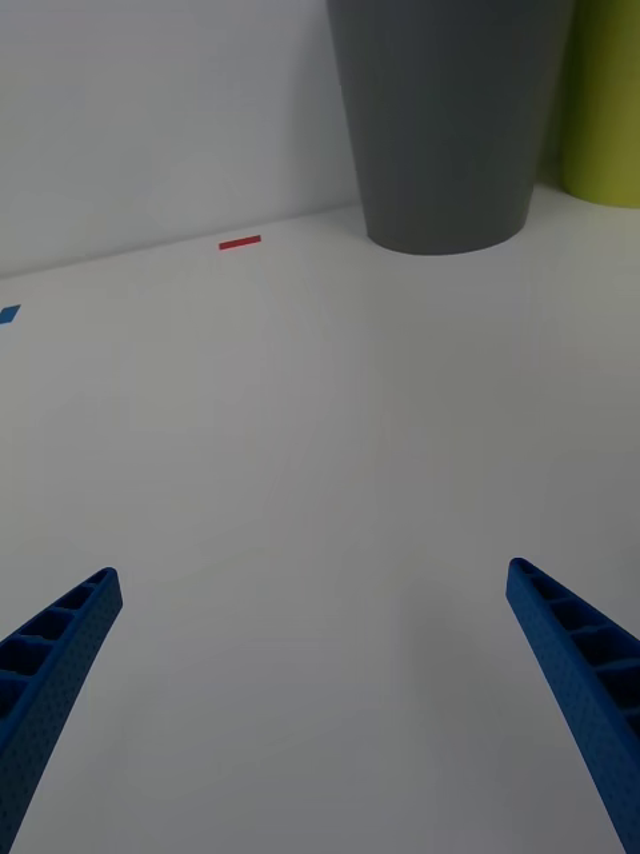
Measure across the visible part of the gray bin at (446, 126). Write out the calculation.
Real size ≈ 16.0 cm
Edges: (350, 127), (546, 127)
Apparent size = 546 - 350 = 196 px
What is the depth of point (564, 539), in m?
0.240
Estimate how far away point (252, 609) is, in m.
0.232
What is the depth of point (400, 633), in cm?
21.6
